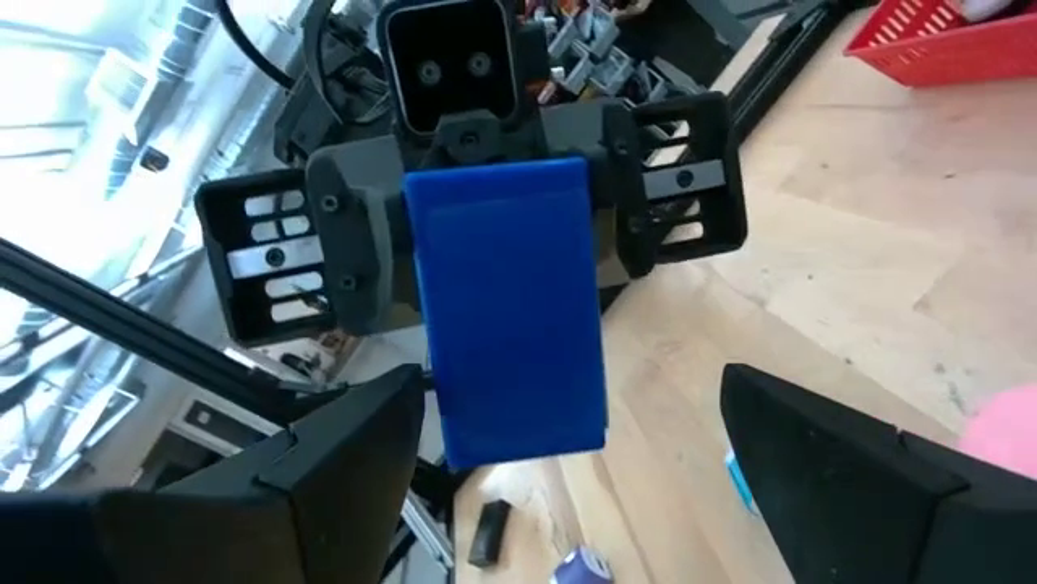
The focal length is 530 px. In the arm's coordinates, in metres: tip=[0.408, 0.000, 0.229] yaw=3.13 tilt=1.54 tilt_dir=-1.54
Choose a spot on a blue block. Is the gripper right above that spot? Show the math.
Blue block: at (506, 309)
Where the gripper would land: (571, 387)
Gap right in the picture ≈ 0.004 m
Gap up in the picture ≈ 0.005 m
Picture right, in the arm's axes = (cos(yaw), sin(yaw)) = (cos(3.13), sin(3.13)) = (-1.000, 0.012)
Picture up, in the arm's axes = (-sin(yaw), cos(yaw)) = (-0.012, -1.000)
Move = gap right × picture right + gap up × picture up = 0.004 × (-1.000, 0.012) + 0.005 × (-0.012, -1.000) = (-0.004, -0.005) m
Target = tip + move = (0.408, 0.000) + (-0.004, -0.005) = (0.404, -0.005) m
Length of the move = √((-0.004)² + (-0.005)²) = 0.006 m
Lined up (within 0.02 m)? 0.006 < 0.02, so yes
